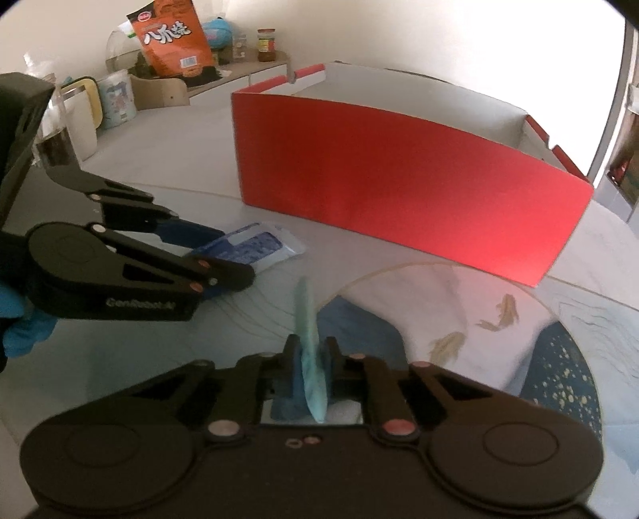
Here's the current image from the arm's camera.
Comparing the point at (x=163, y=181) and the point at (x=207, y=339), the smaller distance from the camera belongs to the point at (x=207, y=339).
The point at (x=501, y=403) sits 5.8 centimeters from the camera.
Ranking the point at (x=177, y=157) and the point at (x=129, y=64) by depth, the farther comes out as the point at (x=129, y=64).
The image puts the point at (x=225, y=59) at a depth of 91.9 centimeters.
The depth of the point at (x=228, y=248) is 20.7 centimeters.
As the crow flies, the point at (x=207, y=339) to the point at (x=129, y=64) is 83.2 centimeters.
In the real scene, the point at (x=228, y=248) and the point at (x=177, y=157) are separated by 23.6 centimeters, point to point.
